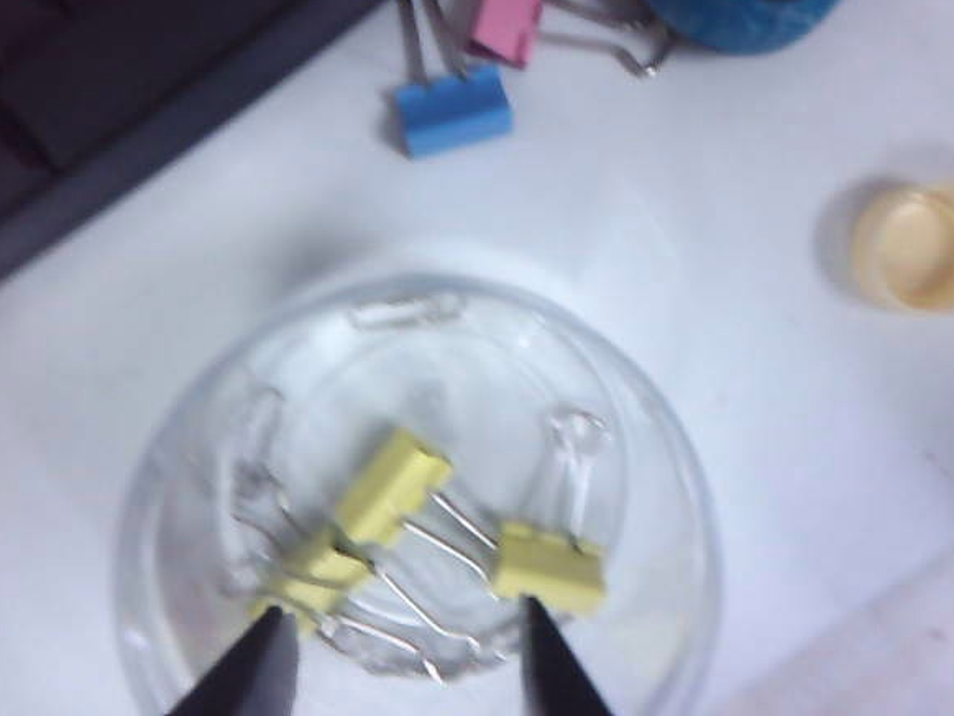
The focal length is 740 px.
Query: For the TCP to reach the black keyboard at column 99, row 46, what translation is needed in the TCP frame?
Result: left by 2.8 inches, up by 2.1 inches, forward by 4.0 inches
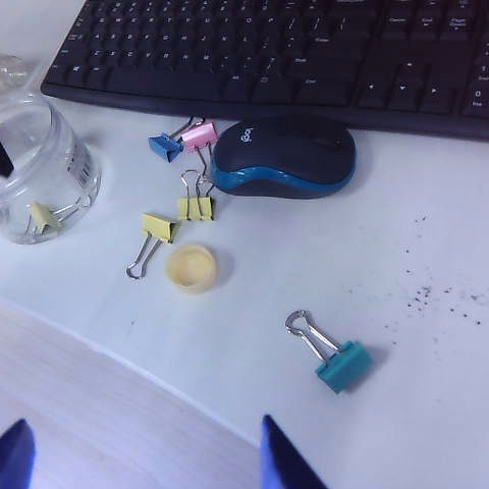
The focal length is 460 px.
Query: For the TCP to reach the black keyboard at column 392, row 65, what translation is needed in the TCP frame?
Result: right by 5.5 inches, up by 0.8 inches, forward by 10.7 inches
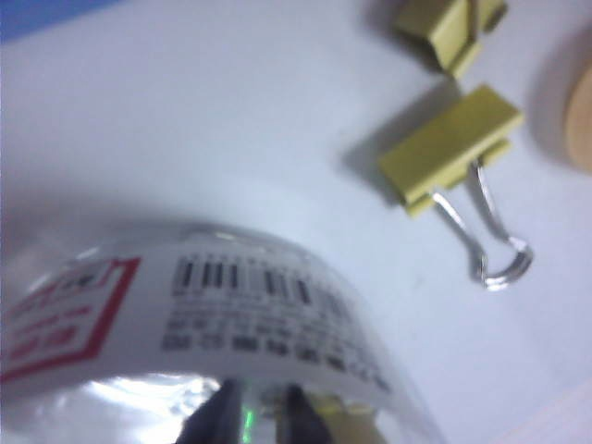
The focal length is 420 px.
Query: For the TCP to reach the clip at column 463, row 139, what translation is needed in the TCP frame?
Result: right by 1.5 inches, up by 2.1 inches, forward by 0.5 inches
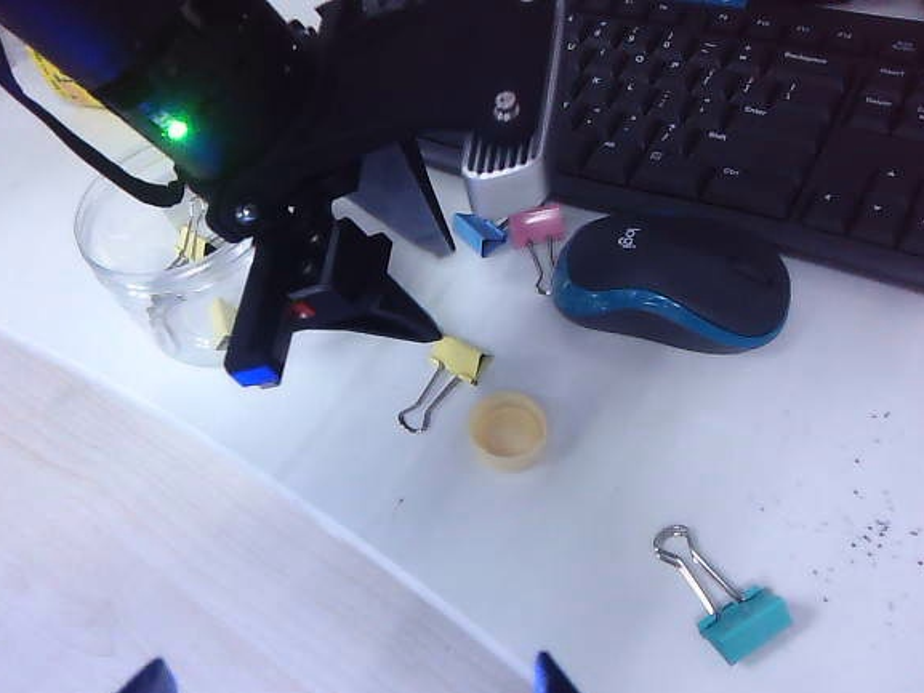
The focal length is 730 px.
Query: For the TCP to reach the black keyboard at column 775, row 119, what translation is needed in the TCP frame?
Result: right by 6.5 inches, up by 0.3 inches, forward by 11.7 inches
